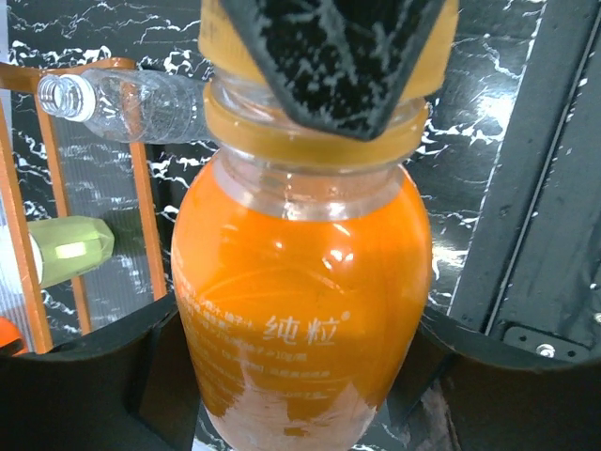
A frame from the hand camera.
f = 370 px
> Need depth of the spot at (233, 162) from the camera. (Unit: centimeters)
The camera is 6.7 cm from the spot at (233, 162).
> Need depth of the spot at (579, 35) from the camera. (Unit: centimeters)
The camera is 29.6 cm from the spot at (579, 35).
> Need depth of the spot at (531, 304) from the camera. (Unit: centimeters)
The camera is 34.1 cm from the spot at (531, 304).
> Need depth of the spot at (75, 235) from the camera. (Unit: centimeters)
The camera is 44.4 cm from the spot at (75, 235).
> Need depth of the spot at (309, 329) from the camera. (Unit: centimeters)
The camera is 6.8 cm from the spot at (309, 329).
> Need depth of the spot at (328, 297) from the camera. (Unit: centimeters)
The camera is 6.7 cm from the spot at (328, 297).
